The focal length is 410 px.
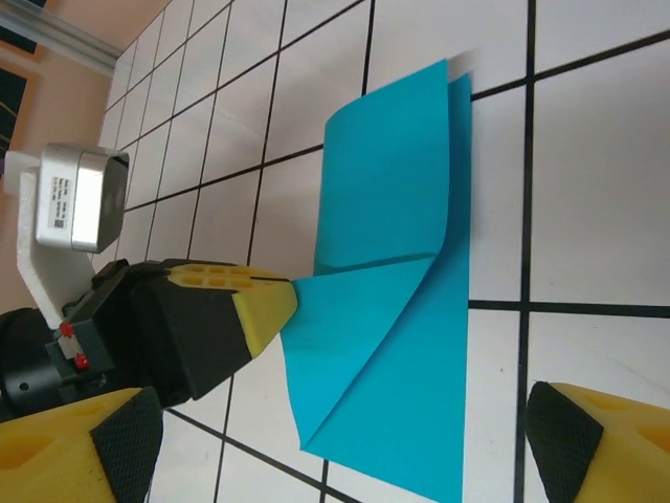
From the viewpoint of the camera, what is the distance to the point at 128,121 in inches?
23.62

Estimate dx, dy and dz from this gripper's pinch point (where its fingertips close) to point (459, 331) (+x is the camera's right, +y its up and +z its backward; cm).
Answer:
(5.3, 0.1, -8.9)

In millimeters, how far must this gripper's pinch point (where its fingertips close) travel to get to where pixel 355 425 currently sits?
128

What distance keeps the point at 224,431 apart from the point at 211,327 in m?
0.135

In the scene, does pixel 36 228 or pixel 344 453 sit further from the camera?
pixel 344 453

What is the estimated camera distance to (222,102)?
0.392 metres

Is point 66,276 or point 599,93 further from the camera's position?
point 66,276

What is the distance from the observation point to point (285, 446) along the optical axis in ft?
0.799

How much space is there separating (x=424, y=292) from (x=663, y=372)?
0.093m

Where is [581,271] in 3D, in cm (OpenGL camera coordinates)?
(9.2, -0.6, -15.3)

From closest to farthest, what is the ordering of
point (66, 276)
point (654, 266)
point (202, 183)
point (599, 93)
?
point (654, 266) < point (599, 93) < point (66, 276) < point (202, 183)

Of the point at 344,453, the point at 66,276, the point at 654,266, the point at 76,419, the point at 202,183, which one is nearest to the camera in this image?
the point at 76,419

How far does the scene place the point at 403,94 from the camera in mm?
214

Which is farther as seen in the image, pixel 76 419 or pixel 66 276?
pixel 66 276

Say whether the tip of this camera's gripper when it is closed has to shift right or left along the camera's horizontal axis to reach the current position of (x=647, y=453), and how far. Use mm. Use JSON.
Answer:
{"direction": "right", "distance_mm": 45}

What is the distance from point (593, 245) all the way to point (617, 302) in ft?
0.072

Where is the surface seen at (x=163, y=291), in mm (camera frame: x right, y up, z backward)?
(-75, -16, -180)

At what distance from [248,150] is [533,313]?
0.842 ft

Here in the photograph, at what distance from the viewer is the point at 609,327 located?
143 millimetres

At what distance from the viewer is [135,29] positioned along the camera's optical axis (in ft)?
2.236

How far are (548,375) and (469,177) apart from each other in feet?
0.300

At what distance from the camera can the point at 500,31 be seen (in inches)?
7.72

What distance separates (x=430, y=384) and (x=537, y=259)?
7.1cm

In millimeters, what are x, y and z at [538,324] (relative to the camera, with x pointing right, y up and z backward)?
(79, -27, -160)

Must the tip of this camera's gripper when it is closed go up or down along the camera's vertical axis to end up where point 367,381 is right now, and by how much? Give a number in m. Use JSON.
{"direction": "down", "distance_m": 0.029}

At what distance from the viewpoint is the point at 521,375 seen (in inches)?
6.31

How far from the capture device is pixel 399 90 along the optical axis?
0.217 meters
